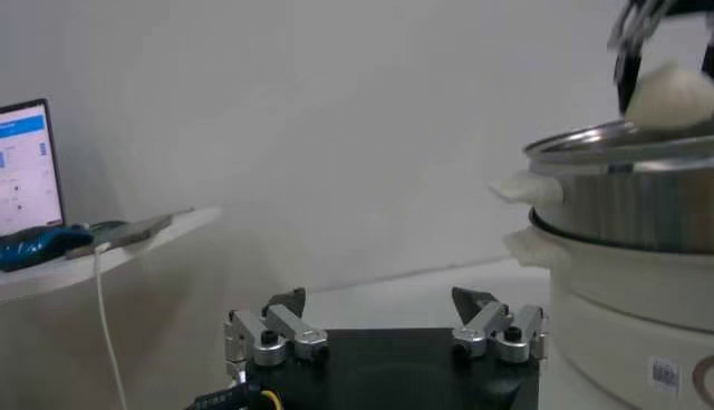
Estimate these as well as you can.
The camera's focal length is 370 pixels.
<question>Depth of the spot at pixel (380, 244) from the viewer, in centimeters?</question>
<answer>About 70 centimeters.</answer>
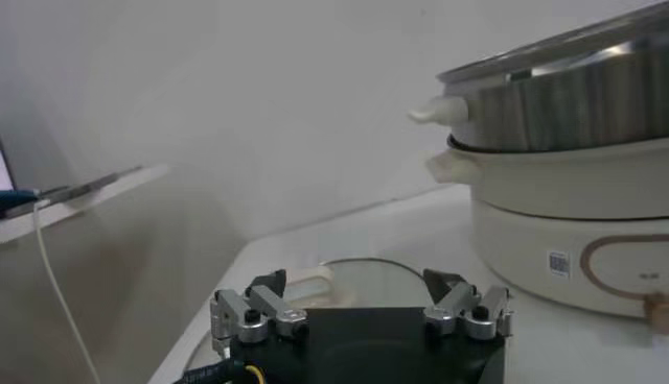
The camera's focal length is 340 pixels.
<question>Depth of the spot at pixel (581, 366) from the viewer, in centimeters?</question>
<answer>About 25 centimeters.</answer>
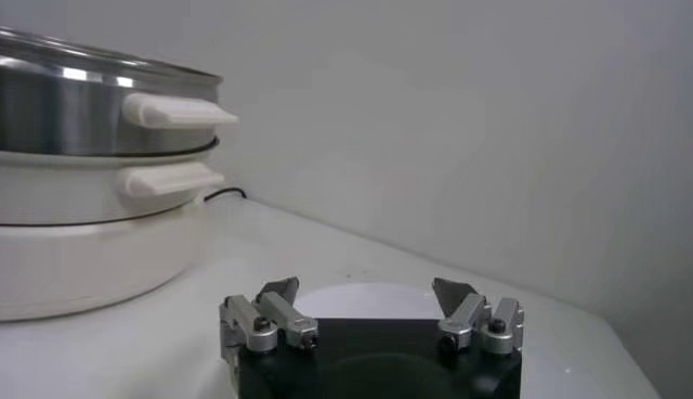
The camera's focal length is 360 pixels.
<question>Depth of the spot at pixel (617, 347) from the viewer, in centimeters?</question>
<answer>About 46 centimeters.</answer>
